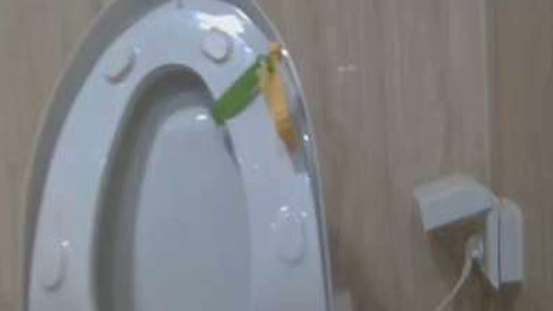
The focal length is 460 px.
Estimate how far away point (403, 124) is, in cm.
84.9
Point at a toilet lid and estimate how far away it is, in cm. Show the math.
Position in the image: (176, 227)
Edge pixels: (26, 220), (318, 187)
Size in the image = √((318 − 26)² + (220 − 187)²) = 294 px
Physical size ≈ 37.4 cm
Distance from the camera = focal length × physical size ÷ size in the image = 460 × 37.4 ÷ 294 = 58.5 cm
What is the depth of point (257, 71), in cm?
55.9
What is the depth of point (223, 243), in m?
0.610
